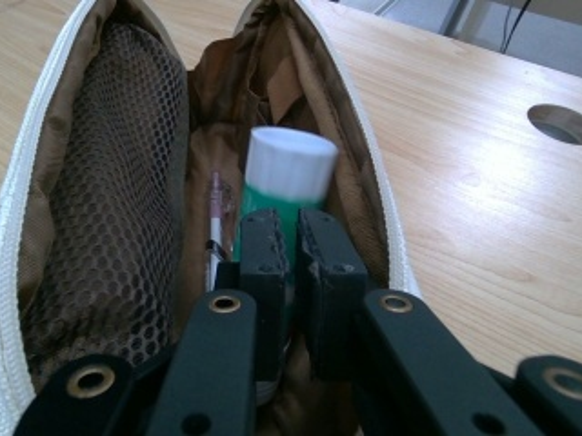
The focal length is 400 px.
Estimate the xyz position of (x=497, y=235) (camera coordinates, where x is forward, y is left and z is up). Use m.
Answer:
(0.237, -0.117, -0.010)

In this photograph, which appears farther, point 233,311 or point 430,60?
point 430,60

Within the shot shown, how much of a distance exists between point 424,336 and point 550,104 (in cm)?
34.4

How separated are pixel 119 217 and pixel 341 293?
3.14 inches

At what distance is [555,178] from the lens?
0.904 feet

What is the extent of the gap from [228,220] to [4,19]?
319 millimetres

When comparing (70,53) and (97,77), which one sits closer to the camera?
(70,53)

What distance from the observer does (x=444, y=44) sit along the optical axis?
38.5 cm

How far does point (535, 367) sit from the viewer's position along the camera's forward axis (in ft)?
0.201

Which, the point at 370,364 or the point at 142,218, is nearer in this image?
the point at 370,364

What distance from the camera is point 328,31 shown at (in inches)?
14.86

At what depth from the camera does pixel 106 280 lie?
0.108 metres

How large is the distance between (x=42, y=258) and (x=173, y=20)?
33.2cm

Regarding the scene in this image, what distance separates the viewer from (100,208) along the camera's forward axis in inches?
4.68

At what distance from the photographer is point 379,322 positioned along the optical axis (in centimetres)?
6.8

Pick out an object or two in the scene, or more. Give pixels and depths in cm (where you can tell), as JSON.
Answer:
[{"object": "mesh pocket", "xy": [115, 198]}, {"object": "pencil case", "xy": [6, 253], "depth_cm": 7.3}, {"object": "thin pen", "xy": [215, 213], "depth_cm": 21.0}, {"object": "glue stick", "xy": [290, 164]}]

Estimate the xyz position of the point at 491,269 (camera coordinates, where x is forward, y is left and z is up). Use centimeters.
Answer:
(22.0, -10.6, -2.8)

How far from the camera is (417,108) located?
1.022ft
